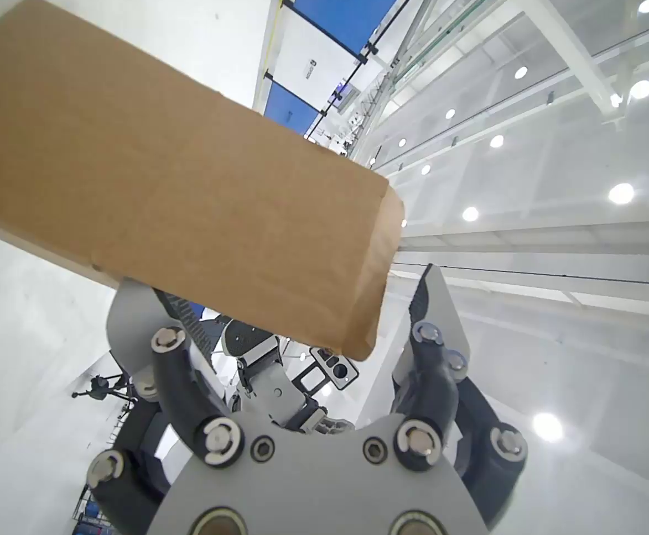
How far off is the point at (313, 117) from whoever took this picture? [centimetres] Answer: 421
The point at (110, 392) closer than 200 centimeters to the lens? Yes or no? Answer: no
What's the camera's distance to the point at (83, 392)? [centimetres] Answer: 255
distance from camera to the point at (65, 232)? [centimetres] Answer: 8
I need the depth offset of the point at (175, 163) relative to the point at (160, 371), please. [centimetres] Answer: 2
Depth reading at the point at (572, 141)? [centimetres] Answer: 346
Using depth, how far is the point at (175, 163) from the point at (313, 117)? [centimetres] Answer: 476
